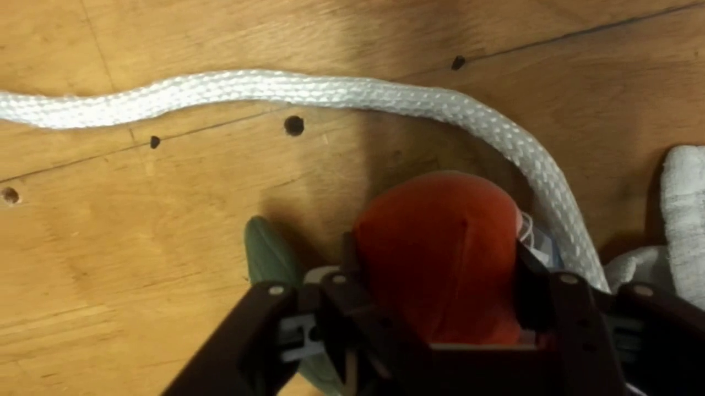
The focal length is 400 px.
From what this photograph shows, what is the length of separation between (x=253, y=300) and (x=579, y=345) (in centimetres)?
8.0

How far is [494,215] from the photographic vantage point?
0.143 m

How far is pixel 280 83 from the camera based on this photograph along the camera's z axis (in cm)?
17.9

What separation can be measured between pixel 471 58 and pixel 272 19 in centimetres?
8.7

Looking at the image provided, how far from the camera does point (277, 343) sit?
0.111 meters

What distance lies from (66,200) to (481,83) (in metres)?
0.214

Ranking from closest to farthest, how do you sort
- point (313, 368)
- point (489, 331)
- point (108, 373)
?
point (489, 331), point (313, 368), point (108, 373)

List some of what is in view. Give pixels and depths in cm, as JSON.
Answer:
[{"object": "red toy", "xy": [440, 252], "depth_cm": 13.9}]

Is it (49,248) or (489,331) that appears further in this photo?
(49,248)

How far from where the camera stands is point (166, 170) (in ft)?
0.656

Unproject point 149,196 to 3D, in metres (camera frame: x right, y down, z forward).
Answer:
(-0.103, -0.002, 0.204)

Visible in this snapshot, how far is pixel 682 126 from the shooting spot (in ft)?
0.554

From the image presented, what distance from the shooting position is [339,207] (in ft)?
0.639

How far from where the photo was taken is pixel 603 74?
16.7cm

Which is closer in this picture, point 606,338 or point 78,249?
point 606,338

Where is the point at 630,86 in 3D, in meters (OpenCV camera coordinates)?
(0.114, -0.047, 0.167)

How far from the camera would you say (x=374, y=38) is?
6.82 inches

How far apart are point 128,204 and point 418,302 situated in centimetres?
15.7
